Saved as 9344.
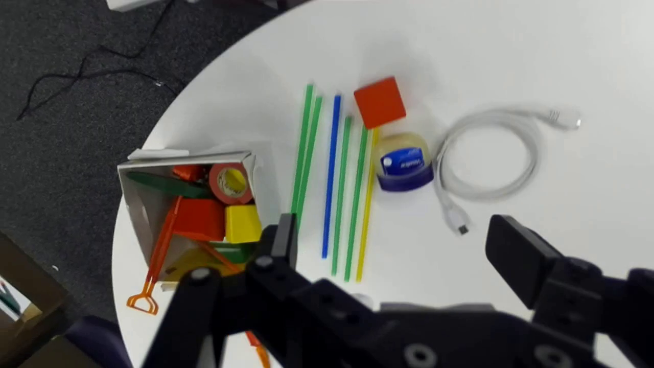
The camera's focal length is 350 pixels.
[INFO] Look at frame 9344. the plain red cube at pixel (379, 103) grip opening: 5.1 centimetres.
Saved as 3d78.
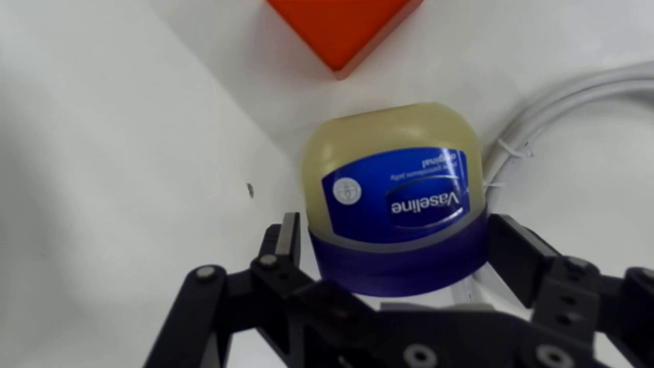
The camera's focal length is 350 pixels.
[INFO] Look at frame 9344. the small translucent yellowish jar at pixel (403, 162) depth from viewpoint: 43.3 centimetres.
